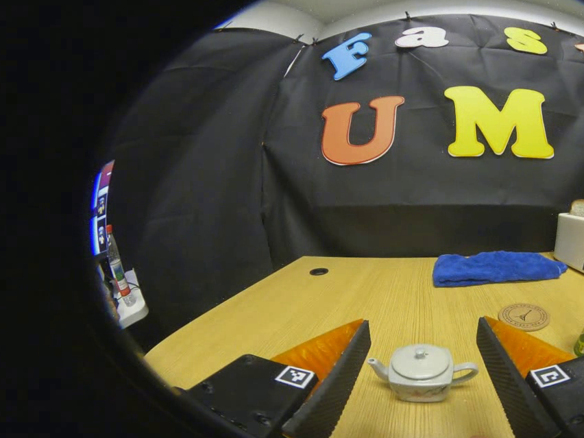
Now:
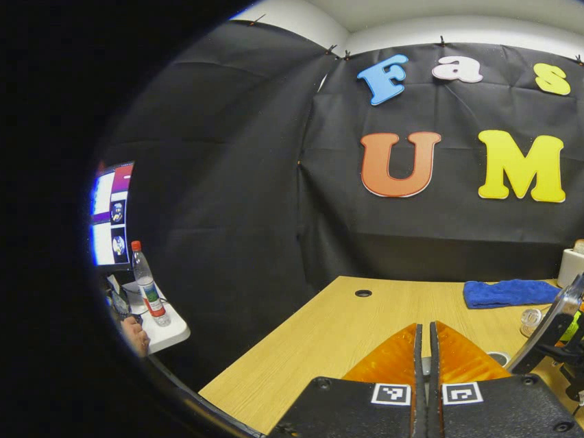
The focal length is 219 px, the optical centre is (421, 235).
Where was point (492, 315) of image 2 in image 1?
[463, 295]
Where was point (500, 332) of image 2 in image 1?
[469, 316]
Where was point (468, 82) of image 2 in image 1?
[433, 47]
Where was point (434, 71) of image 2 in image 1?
[397, 42]
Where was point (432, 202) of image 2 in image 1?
[397, 166]
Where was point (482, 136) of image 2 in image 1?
[448, 92]
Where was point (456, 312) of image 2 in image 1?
[418, 291]
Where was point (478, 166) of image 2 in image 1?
[447, 124]
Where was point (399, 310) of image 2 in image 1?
[352, 288]
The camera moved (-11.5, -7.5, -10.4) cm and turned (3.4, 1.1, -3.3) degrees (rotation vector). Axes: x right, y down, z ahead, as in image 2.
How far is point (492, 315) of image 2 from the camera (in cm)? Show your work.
Match in image 1: (463, 295)
Lens distortion: too large to triangulate
Estimated depth ≈ 51.2 cm
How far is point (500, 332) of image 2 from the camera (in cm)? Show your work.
Match in image 1: (469, 316)
Lens distortion: too large to triangulate
Estimated depth ≈ 42.9 cm
